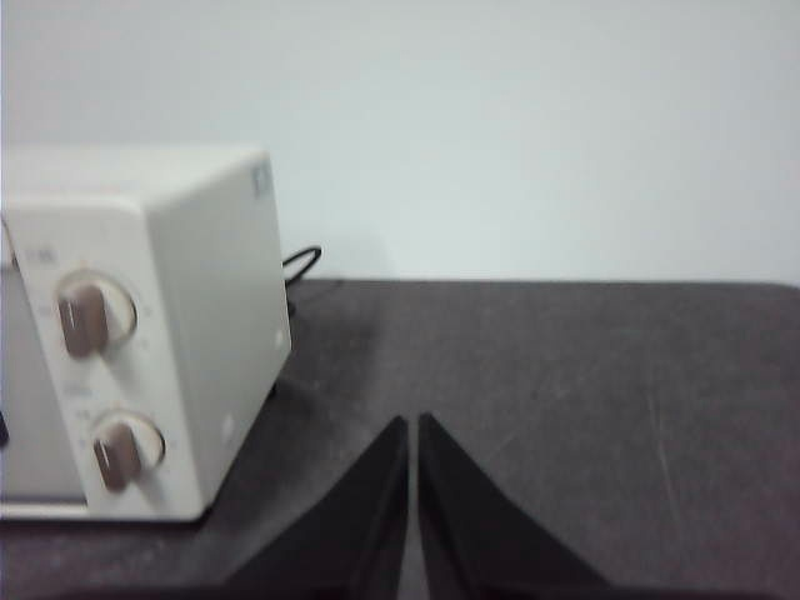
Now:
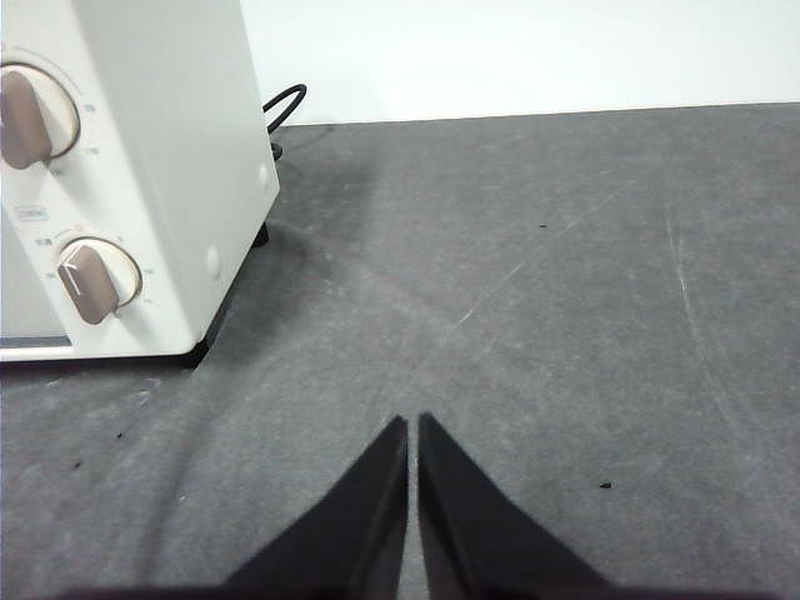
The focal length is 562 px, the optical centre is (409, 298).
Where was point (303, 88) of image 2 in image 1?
[318, 250]
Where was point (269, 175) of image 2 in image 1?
[283, 339]
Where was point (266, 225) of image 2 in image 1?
[276, 383]
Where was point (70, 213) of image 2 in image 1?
[112, 392]
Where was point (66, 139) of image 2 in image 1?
[122, 333]
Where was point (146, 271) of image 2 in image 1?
[170, 444]
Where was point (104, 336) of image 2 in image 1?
[120, 500]
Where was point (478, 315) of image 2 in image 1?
hidden
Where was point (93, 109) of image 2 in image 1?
[149, 312]
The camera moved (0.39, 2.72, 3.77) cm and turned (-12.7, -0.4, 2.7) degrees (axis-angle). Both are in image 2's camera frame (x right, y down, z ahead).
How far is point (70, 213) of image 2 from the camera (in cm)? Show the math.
Same point in image 1: (112, 392)
Lens distortion: small
Without the rotation = (112, 392) rotated by (12.7, 0.4, -2.7) degrees = (123, 280)
Disparity in y = 280 - 213 = 67 px
Pixels from centre = 280 - 298 = -18 px
Depth = (focal length * move down - pixels from centre * move ahead) / disparity = (562 * 2.72 - (-18) * 3.77) / 67 = (1528.64 - (-67.86)) / 67 = 1596.5 / 67 = 23.8 cm
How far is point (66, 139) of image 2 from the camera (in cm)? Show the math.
Same point in image 1: (122, 333)
Lens distortion: small
Without the rotation = (122, 333) rotated by (12.7, 0.4, -2.7) degrees = (124, 221)
Disparity in y = 221 - 139 = 82 px
Pixels from centre = 221 - 298 = -77 px
Depth = (focal length * move down - pixels from centre * move ahead) / disparity = (562 * 2.72 - (-77) * 3.77) / 82 = (1528.64 - (-290.29)) / 82 = 1818.93 / 82 = 22.2 cm
